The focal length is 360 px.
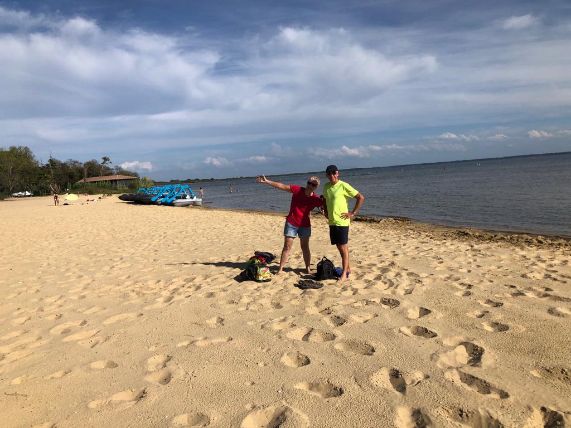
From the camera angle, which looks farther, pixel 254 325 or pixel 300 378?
pixel 254 325

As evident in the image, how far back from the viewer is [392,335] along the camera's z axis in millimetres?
3328

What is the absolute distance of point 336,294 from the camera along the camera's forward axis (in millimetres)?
4539

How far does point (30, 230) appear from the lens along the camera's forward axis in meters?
12.2

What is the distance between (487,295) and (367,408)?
274 centimetres

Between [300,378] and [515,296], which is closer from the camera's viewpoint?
[300,378]

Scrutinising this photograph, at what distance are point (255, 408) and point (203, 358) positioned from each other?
0.87 meters

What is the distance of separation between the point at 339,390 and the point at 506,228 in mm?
11333

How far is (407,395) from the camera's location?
2.44m

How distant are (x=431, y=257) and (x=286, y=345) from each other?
4.22m

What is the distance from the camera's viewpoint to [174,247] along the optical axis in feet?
27.7

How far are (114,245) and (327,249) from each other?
530 centimetres

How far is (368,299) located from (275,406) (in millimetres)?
2197

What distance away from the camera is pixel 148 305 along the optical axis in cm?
454

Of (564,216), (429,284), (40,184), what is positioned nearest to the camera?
(429,284)

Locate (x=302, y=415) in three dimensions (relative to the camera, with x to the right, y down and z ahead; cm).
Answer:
(11, 129, 229)

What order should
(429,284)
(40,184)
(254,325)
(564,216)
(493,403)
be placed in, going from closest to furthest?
(493,403), (254,325), (429,284), (564,216), (40,184)

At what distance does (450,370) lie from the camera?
8.89 feet

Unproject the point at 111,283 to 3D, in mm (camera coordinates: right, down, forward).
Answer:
(-2712, 1089, 5555)

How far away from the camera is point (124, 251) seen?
808 cm

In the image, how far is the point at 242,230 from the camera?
427 inches

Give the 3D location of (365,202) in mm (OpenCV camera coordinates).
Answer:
(5710, -856, 25469)
